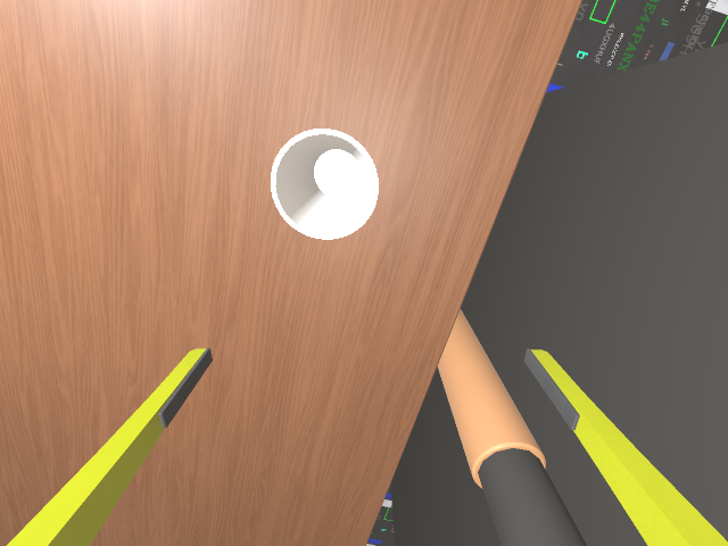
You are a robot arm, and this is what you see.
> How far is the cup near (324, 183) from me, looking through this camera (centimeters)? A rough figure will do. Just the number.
29
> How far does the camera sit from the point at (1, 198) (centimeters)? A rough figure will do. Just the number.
30
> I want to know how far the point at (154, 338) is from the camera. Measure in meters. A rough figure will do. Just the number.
0.36
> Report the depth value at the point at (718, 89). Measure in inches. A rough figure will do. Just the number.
19
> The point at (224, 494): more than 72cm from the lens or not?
No.
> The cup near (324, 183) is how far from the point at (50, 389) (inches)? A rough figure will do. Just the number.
16
